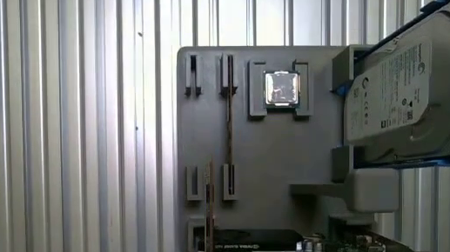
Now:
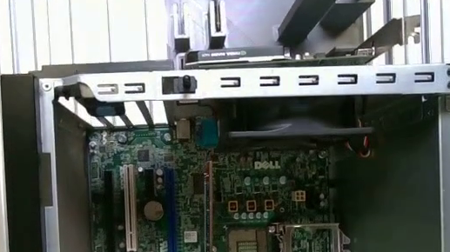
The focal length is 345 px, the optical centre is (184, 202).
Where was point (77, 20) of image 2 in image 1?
[90, 165]
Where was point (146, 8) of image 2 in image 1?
[160, 156]
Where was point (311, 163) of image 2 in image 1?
out of view
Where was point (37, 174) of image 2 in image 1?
out of view
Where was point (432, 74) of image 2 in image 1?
out of view
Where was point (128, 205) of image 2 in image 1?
out of view
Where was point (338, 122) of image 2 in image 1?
out of view
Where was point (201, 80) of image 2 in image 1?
out of view
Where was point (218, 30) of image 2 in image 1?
[230, 193]
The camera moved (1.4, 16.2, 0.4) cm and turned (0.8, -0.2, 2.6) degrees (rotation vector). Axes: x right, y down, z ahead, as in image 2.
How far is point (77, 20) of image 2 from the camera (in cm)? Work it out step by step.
In image 1: (90, 165)
Lens distortion: small
Without the rotation = (90, 165) rotated by (-0.8, 0.2, -2.6) degrees = (90, 174)
Disparity in y = 174 - 20 = 154 px
Pixels from centre = 174 - 202 = -28 px
Depth = (focal length * move down - pixels from centre * move ahead) / disparity = (345 * 16.2 - (-28) * 0.4) / 154 = (5589 - (-11.2)) / 154 = 5600.2 / 154 = 36.4 cm
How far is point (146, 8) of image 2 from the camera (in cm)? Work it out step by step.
In image 1: (160, 156)
Lens distortion: small
Without the rotation = (160, 156) rotated by (-0.8, 0.2, -2.6) degrees = (159, 162)
Disparity in y = 162 - 8 = 154 px
Pixels from centre = 162 - 202 = -40 px
Depth = (focal length * move down - pixels from centre * move ahead) / disparity = (345 * 16.2 - (-40) * 0.4) / 154 = (5589 - (-16)) / 154 = 5605 / 154 = 36.4 cm
